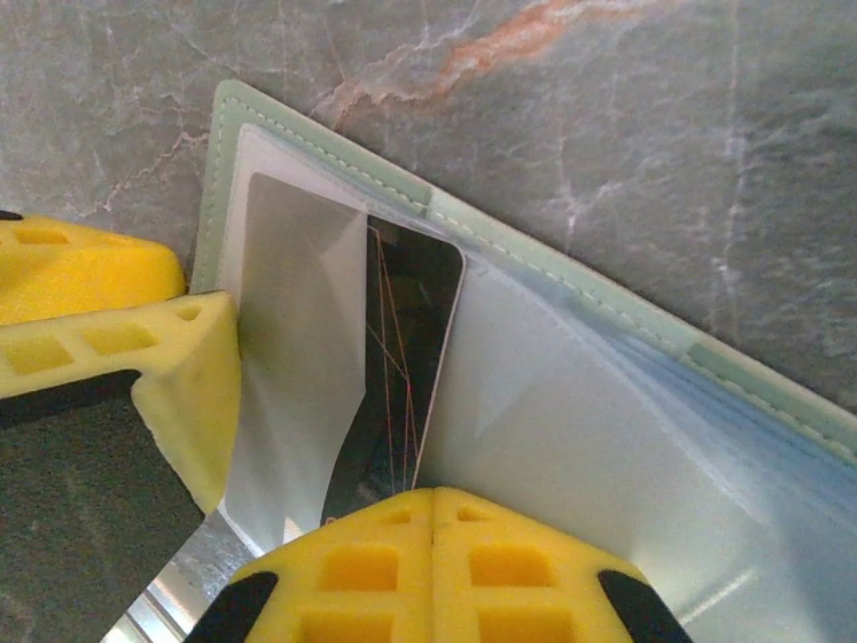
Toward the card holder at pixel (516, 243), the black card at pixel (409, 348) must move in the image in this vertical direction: up.
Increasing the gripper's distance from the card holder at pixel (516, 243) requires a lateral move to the left.
